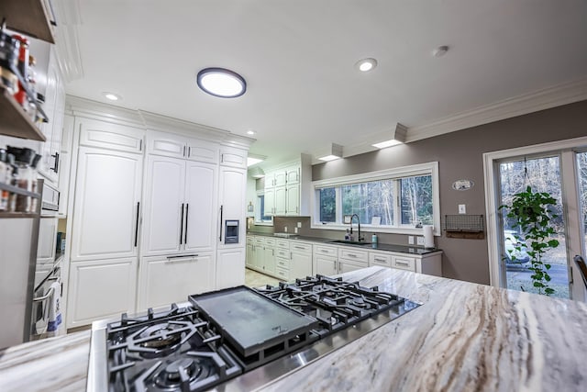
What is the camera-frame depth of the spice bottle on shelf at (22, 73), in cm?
56.7
